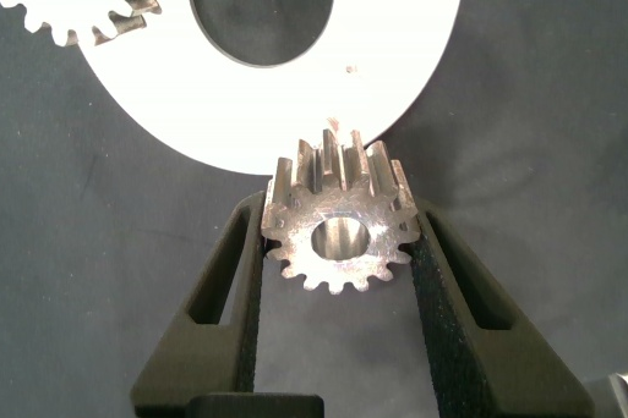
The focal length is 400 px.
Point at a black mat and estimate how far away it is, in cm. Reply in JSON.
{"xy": [32, 245], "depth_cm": 19.8}
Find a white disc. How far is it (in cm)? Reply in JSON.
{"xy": [277, 73], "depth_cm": 15.4}
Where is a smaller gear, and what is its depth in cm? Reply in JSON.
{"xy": [338, 232], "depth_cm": 11.3}
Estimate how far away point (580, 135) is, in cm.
17.7
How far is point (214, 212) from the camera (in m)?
0.192
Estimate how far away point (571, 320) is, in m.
0.237
